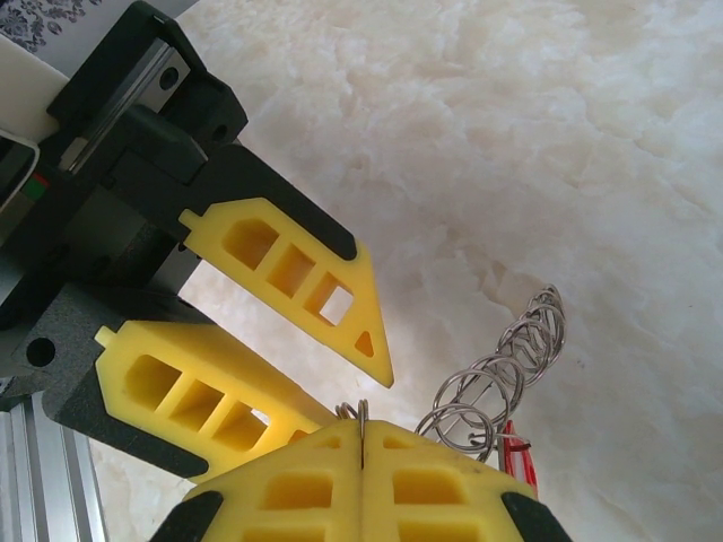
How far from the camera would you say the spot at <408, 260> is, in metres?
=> About 0.277 m from the camera.
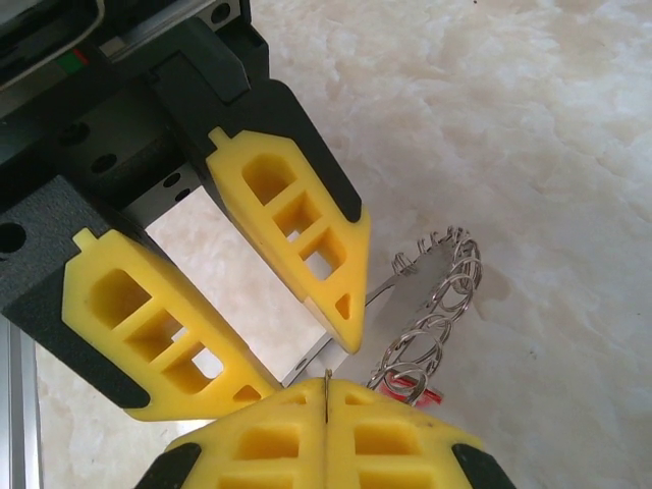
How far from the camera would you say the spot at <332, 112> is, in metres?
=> About 0.331 m from the camera.
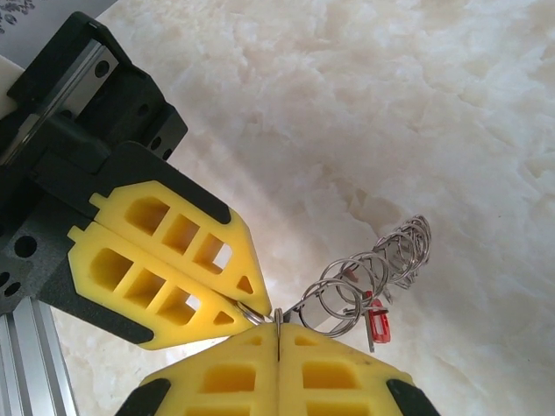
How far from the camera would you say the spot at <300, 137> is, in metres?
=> About 0.306 m from the camera.
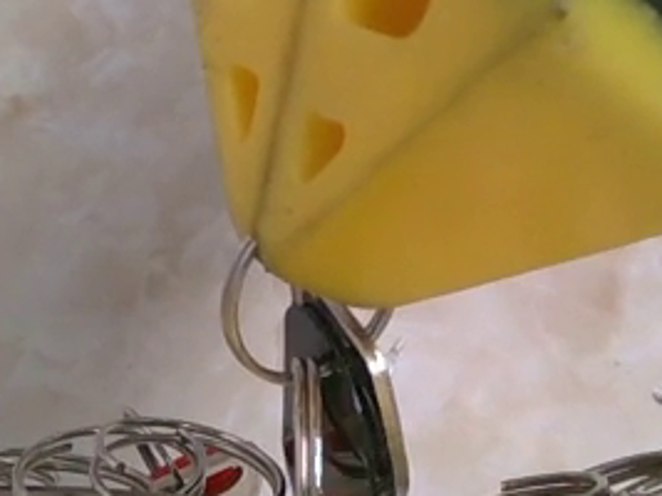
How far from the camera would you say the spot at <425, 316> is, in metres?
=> About 0.265 m from the camera.
